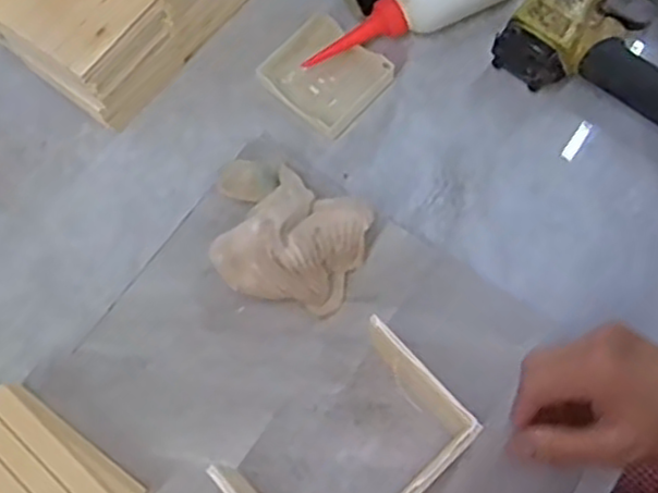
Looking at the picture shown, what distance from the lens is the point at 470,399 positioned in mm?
488

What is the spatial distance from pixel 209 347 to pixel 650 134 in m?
0.337

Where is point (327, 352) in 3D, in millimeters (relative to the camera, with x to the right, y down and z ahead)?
(0, 66, 507)

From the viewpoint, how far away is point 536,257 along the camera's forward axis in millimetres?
525

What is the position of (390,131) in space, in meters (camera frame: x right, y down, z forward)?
(0.045, -0.084, 0.563)

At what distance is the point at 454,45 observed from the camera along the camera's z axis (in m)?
0.578

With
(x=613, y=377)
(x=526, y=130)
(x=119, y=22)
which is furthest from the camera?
(x=526, y=130)

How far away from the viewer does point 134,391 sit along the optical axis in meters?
0.503

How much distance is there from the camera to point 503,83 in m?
0.562

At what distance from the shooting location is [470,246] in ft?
1.727

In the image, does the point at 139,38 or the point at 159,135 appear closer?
the point at 139,38

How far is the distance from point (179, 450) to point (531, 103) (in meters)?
0.332

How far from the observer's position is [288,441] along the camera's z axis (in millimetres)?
490

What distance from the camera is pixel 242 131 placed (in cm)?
57.1

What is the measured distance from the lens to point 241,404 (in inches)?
19.66

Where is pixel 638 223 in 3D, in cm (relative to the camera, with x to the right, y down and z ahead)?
(21.3, -1.6, 52.8)

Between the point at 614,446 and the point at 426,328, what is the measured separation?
5.47 inches

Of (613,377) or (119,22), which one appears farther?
(119,22)

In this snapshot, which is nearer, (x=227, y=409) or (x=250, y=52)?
(x=227, y=409)

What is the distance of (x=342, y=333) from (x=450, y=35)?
241 mm

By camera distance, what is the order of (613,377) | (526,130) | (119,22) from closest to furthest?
(613,377), (119,22), (526,130)

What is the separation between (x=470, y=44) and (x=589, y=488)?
12.53 inches

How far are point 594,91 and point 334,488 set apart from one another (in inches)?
12.59
